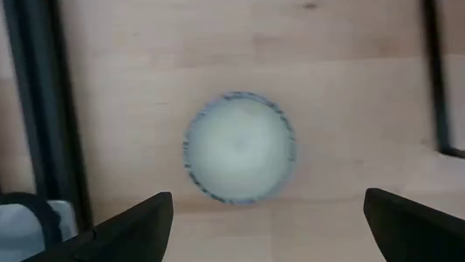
> If the end effector travels 0.1 meters straight along where it's pointed, does it stop short of the black frame rail at <30, 4>? Return a boolean.
False
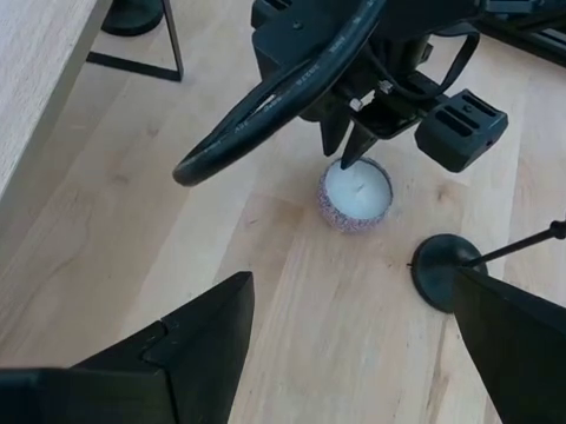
> If the end effector travels 0.1 meters straight along where it's pointed, does it stop short of the round purple-patterned tin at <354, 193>? Return a boolean.
True
